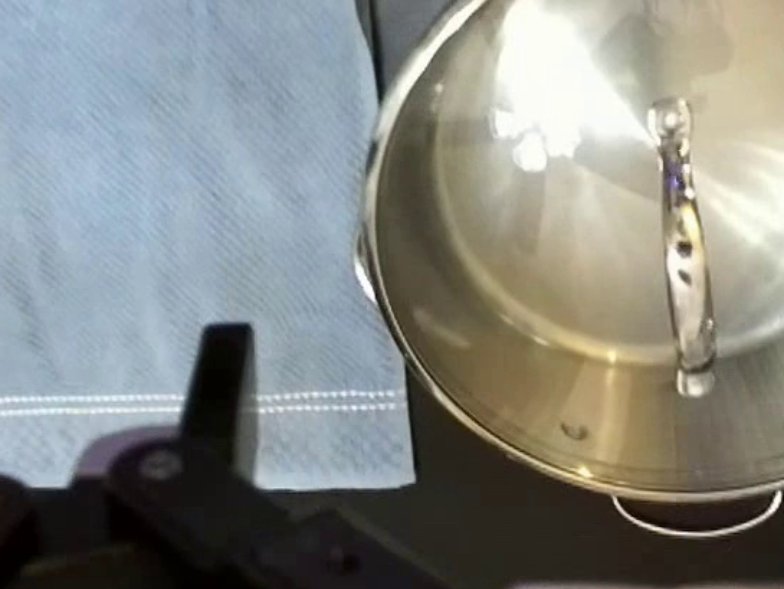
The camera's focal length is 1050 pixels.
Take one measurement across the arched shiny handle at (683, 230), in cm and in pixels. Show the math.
Physical span ≈ 11.5 cm
Edge pixels: (670, 98), (700, 396)
Apparent span = sqrt((700 - 670)^2 + (396 - 98)^2) = 300 px
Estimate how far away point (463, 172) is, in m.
0.537
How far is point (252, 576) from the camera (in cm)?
9.1
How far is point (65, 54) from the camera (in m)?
0.551
